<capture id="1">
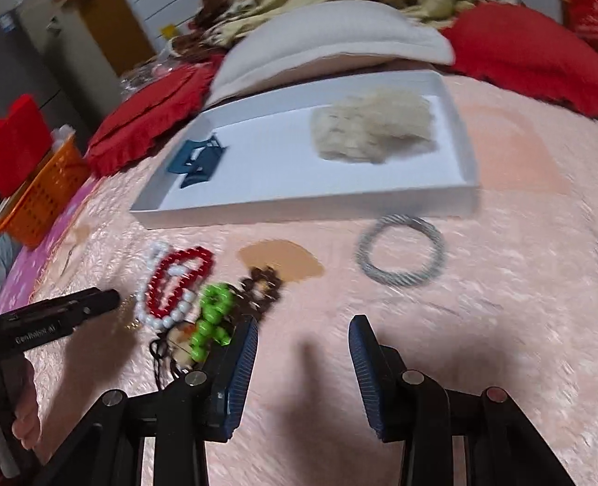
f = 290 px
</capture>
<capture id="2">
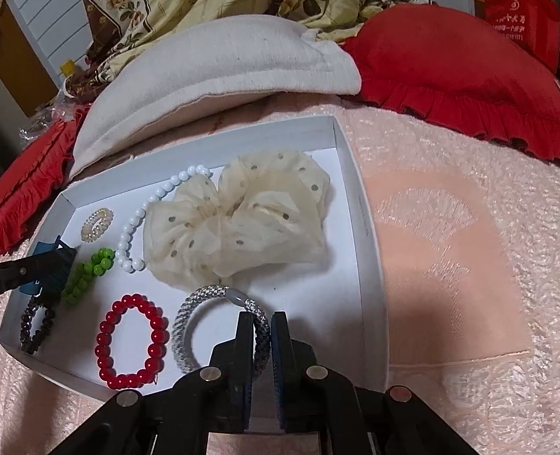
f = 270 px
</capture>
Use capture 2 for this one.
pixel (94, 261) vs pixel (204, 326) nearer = Pixel (204, 326)
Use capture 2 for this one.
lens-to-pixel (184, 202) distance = 171 millimetres
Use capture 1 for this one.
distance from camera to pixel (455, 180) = 204 millimetres
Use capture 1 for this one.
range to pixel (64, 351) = 230 millimetres
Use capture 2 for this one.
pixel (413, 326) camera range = 121 millimetres
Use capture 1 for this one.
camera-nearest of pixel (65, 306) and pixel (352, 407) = Pixel (352, 407)
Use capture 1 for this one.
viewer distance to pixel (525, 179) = 180 millimetres
